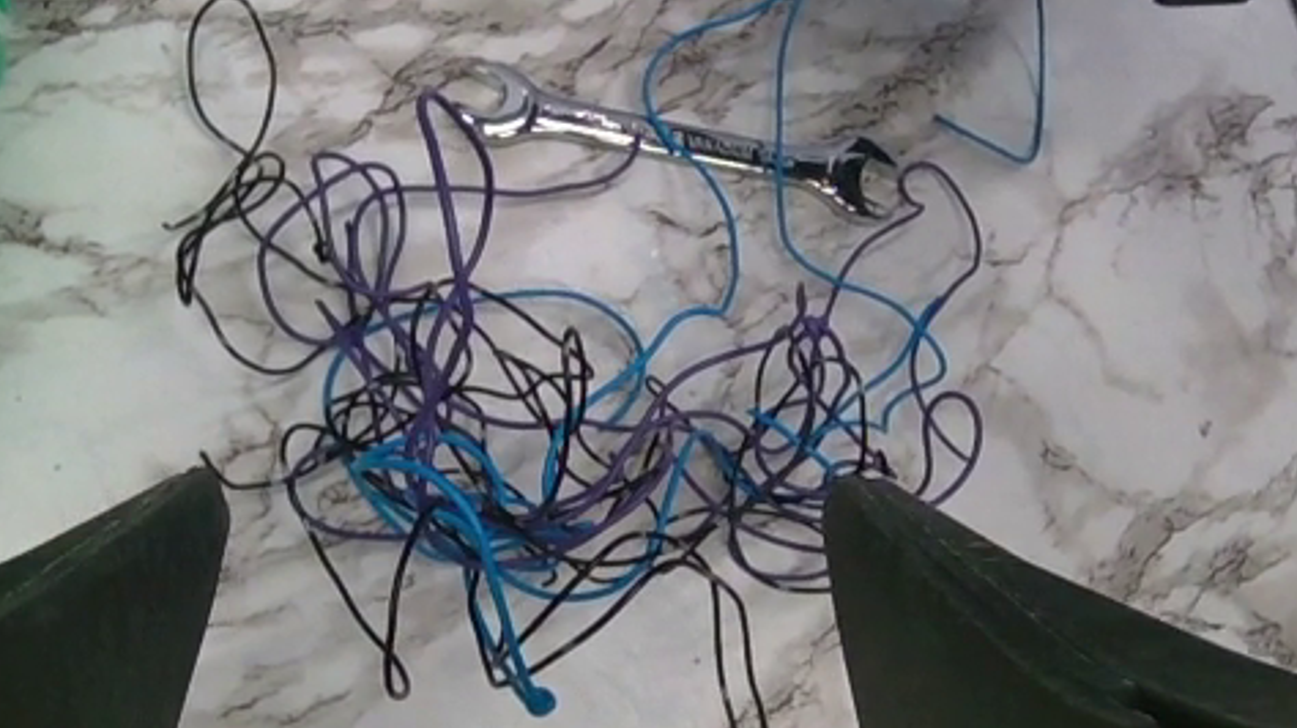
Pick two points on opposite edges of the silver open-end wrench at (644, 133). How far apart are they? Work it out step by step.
Real size ≈ 12.3 cm
Edges: (496, 103), (864, 178)
Size in the image = √((864 − 496)² + (178 − 103)²) = 376 px
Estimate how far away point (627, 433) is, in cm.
30.6
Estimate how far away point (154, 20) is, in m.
0.292
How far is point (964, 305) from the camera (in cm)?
35.6
